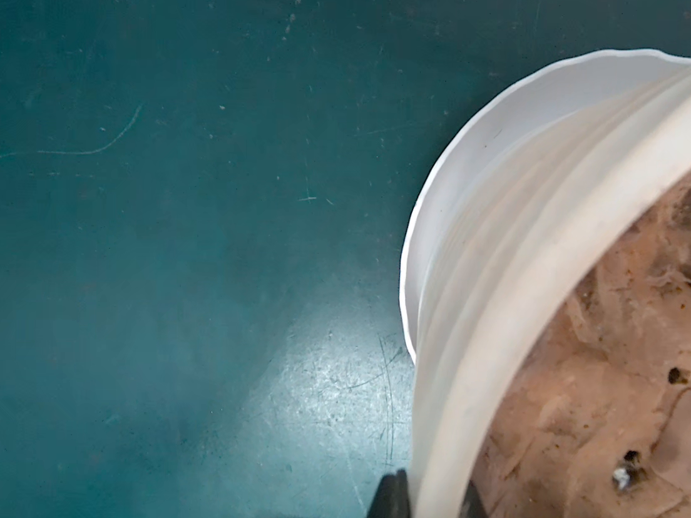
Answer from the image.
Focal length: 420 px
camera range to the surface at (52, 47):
24.4 cm
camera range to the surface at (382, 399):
24.9 cm
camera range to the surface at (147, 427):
27.8 cm
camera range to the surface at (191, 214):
24.7 cm
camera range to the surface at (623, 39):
18.9 cm
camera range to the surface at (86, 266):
26.4 cm
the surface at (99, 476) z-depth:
29.1 cm
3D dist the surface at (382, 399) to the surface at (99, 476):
17.9 cm
